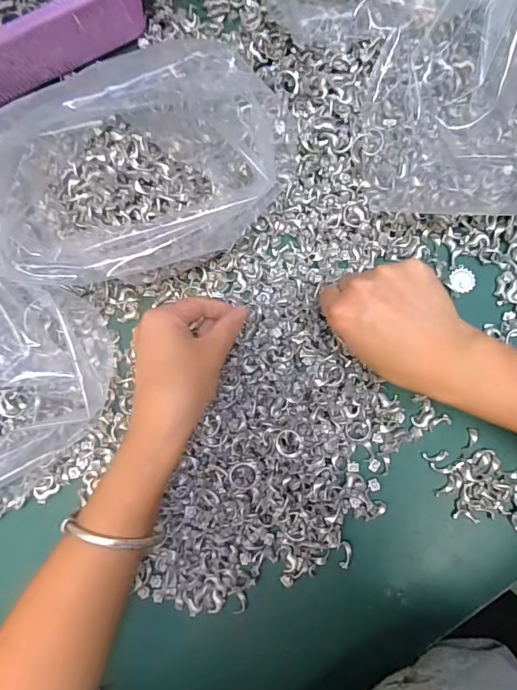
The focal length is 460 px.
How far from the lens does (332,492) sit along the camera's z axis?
341 millimetres

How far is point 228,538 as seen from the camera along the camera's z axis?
353 mm

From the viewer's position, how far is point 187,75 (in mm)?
440

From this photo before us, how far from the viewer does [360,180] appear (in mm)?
376

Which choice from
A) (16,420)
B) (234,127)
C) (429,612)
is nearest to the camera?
(429,612)

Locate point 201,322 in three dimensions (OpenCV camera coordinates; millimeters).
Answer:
(-41, -17, 351)

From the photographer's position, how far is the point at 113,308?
1.341ft

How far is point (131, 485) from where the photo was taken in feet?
0.925

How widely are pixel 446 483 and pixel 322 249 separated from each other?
0.213m

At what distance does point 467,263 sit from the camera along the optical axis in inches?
14.67

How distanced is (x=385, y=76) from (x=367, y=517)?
340 millimetres

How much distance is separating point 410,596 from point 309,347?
206mm

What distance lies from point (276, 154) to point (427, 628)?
393 millimetres

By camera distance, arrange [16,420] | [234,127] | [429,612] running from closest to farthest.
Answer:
[429,612]
[16,420]
[234,127]

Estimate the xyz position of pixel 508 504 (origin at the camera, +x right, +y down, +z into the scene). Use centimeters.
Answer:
(19.2, 12.2, 33.1)

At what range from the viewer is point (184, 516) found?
35.5 cm

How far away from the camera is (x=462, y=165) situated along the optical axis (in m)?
0.353

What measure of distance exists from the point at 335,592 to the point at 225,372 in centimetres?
18.8

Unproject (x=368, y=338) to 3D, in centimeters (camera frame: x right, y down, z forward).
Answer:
(7.0, -0.4, 28.6)

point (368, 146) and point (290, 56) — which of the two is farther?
point (290, 56)

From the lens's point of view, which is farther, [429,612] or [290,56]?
[290,56]

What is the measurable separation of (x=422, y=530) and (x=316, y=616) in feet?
0.338
